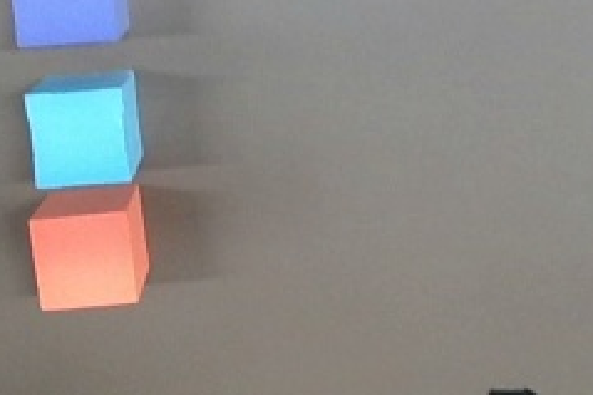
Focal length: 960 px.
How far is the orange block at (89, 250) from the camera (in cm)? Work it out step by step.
True span ≈ 7.4 cm
Endpoints: (84, 190), (94, 307)
Apparent span = √((94 - 84)² + (307 - 190)²) = 117 px
Distance = focal length · true span / apparent span = 960 · 7.4 / 117 = 60.7 cm
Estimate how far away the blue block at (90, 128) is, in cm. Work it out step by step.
True span ≈ 6.3 cm
Endpoints: (33, 135), (137, 124)
Apparent span = √((137 - 33)² + (135 - 124)²) = 105 px
Distance = focal length · true span / apparent span = 960 · 6.3 / 105 = 57.6 cm
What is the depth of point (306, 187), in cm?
65.3
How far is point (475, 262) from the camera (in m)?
0.660
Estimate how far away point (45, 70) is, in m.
0.640
